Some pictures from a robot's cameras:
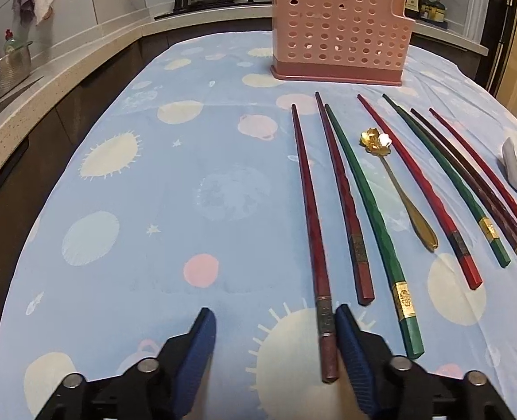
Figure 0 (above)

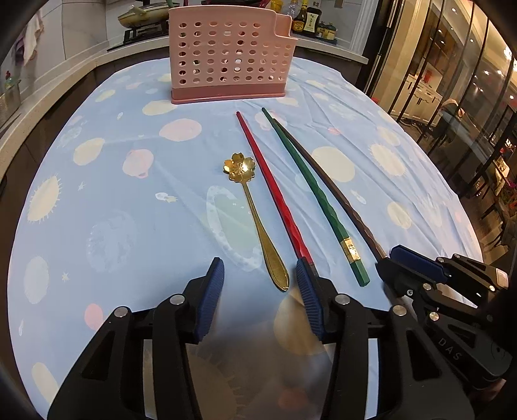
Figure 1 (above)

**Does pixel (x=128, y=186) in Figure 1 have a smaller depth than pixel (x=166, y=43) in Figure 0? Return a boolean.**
True

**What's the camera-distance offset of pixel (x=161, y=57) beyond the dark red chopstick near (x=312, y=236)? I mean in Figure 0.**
30.9 cm

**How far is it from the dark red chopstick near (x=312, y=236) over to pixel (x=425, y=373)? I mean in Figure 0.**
9.7 cm

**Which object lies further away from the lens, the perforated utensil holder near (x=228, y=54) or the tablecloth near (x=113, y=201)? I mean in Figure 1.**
The perforated utensil holder

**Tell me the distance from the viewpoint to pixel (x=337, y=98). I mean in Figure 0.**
27.2 cm

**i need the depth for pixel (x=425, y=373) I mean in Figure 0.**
6.0 cm

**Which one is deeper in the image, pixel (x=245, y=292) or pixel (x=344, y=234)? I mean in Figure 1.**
Pixel (x=344, y=234)

